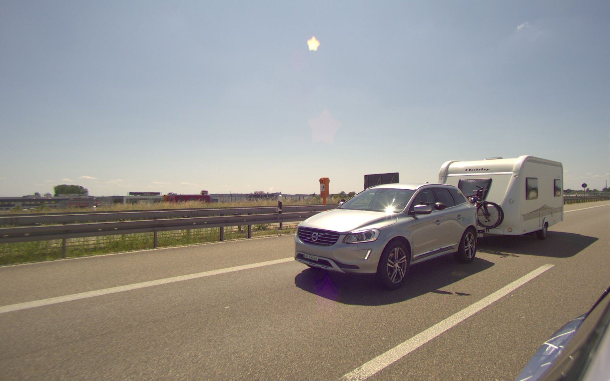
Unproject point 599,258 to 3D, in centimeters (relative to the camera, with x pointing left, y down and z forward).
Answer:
(-649, 150, 685)

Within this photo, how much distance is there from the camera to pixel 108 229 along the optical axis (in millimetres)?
7730

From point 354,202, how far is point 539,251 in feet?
15.7

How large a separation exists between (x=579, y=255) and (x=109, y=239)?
11.6 meters

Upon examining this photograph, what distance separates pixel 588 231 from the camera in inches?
452

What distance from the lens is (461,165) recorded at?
9.94 m

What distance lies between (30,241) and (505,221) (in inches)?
457

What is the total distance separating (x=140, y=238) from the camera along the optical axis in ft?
30.1

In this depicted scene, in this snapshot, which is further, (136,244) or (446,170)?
(446,170)

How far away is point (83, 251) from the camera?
805cm

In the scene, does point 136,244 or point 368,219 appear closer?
point 368,219

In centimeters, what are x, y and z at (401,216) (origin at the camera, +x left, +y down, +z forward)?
(-167, 46, 523)

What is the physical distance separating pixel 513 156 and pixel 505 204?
1689 mm

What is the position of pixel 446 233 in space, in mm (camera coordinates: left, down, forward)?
(-2723, 830, 5888)

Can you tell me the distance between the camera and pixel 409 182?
255 inches

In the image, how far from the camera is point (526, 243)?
8681mm

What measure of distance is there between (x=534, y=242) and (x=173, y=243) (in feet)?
34.3

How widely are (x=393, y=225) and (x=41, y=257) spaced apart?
790 cm

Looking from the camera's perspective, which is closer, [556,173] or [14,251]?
[14,251]

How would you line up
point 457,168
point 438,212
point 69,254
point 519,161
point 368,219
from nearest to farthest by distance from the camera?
point 368,219 → point 438,212 → point 69,254 → point 519,161 → point 457,168

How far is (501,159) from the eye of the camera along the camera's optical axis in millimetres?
9213

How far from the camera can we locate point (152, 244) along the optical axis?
8943 millimetres

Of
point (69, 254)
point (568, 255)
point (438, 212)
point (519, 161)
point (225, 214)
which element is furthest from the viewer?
point (225, 214)
